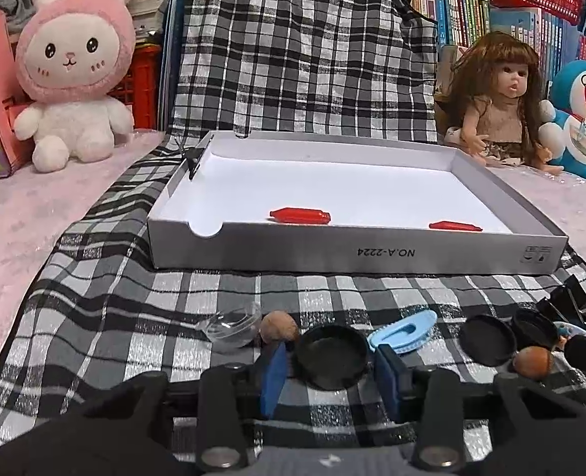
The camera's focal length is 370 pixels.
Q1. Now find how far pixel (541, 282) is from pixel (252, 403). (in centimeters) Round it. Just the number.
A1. 24

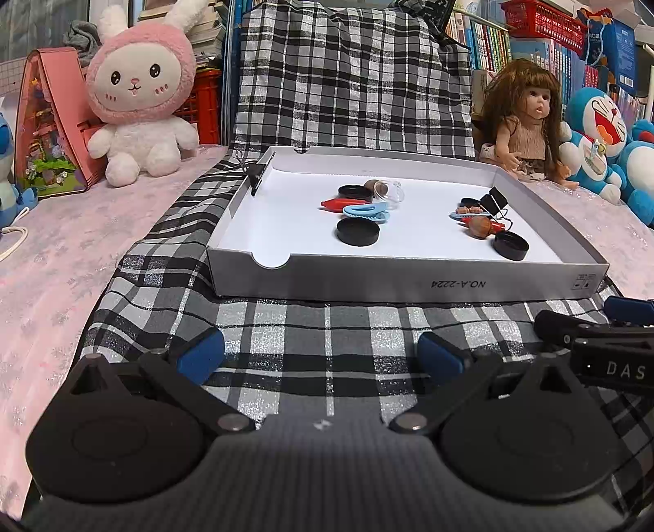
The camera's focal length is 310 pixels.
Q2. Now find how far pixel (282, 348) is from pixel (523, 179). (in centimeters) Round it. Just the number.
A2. 49

